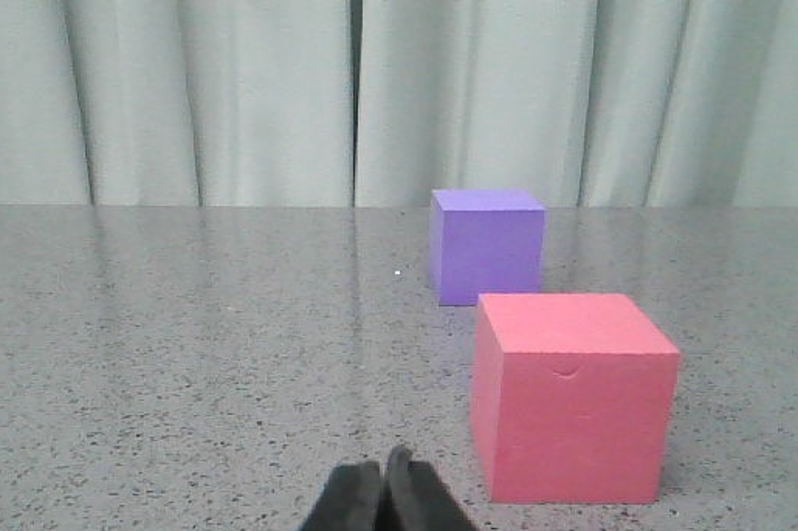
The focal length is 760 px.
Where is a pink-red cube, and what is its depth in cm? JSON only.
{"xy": [574, 370], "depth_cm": 25.7}
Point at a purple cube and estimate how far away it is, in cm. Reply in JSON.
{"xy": [488, 232], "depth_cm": 44.8}
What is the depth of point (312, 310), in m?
0.456
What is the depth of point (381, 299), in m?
0.475
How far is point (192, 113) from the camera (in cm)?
66.5
